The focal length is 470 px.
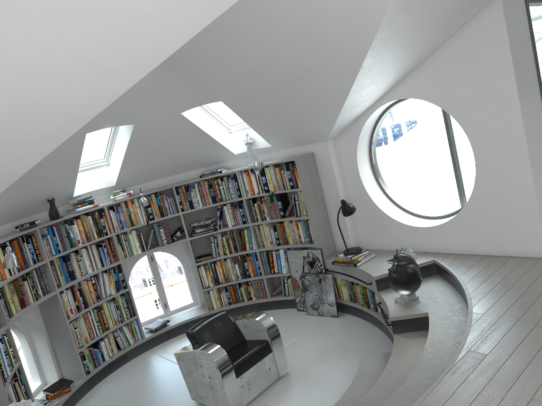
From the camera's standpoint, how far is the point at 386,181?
83.3 ft

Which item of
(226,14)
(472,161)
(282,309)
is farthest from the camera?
(472,161)

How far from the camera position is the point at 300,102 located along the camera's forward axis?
194 inches

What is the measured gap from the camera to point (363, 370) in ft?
14.0

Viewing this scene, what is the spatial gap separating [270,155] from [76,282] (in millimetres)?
2962

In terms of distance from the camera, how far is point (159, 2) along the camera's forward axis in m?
1.99

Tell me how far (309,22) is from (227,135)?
3.10 m

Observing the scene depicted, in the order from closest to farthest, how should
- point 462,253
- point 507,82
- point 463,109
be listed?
point 507,82 < point 463,109 < point 462,253

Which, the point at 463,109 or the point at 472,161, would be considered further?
the point at 472,161

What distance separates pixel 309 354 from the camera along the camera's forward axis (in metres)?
5.14

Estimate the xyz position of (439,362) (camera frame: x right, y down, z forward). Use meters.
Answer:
(1.25, 1.29, 3.49)

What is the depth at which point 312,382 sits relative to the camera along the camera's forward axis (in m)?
4.59

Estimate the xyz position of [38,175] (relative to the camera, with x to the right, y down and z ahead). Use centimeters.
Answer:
(-249, -15, 503)

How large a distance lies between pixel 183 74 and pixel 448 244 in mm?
3376

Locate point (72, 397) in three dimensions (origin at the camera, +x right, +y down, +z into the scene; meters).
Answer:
(-2.25, 2.36, 5.30)

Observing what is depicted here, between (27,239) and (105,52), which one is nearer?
(105,52)

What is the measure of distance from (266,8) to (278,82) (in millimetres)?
1160

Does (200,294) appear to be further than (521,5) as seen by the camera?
Yes

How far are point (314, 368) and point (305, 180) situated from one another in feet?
7.40

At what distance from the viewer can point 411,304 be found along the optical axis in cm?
450

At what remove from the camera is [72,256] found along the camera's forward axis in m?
5.76

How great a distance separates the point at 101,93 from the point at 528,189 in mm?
3852

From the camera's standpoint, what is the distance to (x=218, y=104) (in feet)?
65.2
